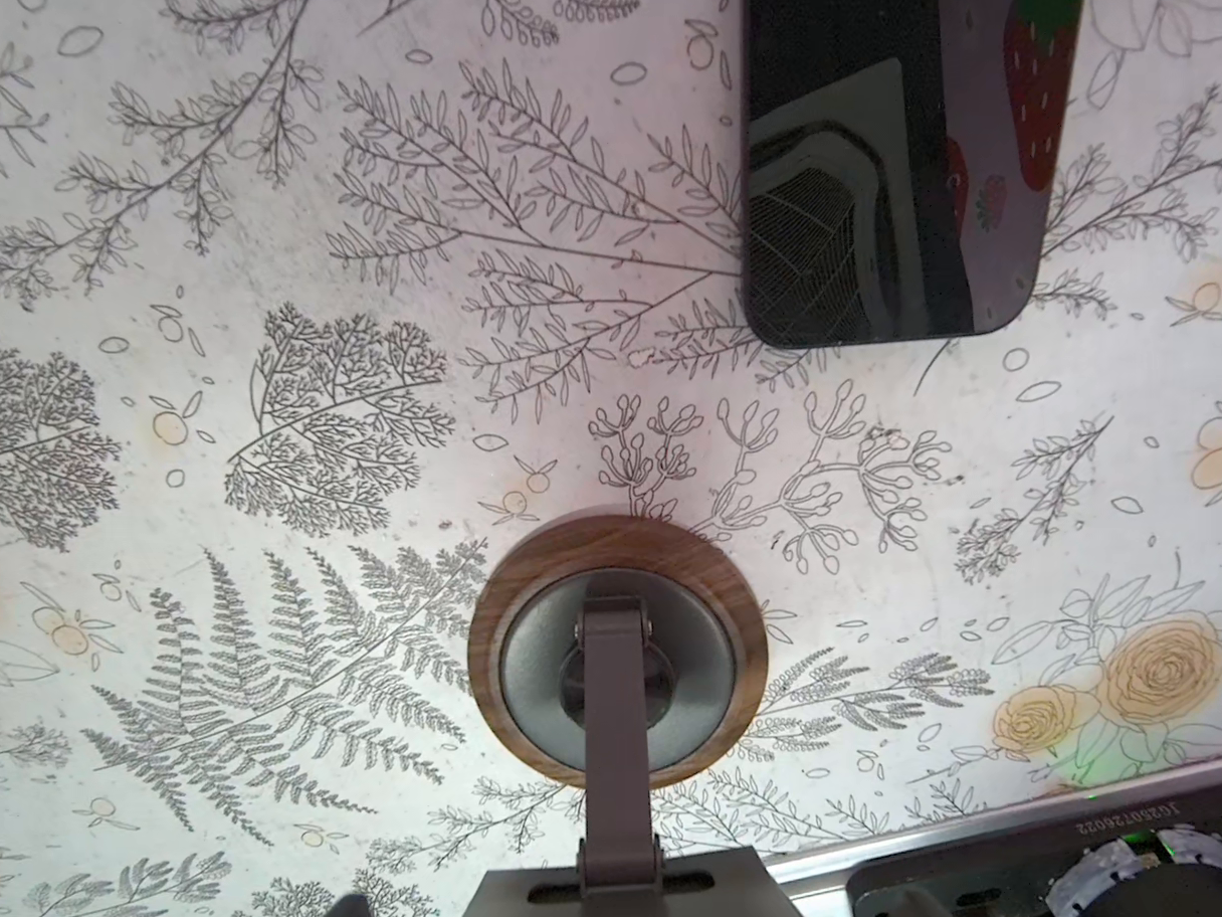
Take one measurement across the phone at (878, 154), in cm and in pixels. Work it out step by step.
Physical span ≈ 7.0 cm
Edge pixels: (747, 154), (1056, 154)
Span in pixels = 1056 − 747 = 309 px
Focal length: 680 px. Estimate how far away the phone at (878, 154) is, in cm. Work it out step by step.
Distance from the camera = focal length × physical span / span in pixels = 680 × 7.0 / 309 = 15.4 cm
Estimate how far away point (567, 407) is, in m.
0.18
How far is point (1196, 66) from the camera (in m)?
0.15
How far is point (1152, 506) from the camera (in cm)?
19.6
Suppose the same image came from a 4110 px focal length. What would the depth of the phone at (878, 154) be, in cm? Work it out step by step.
Distance from the camera = focal length × physical span / span in pixels = 4110 × 7.0 / 309 = 93.1 cm
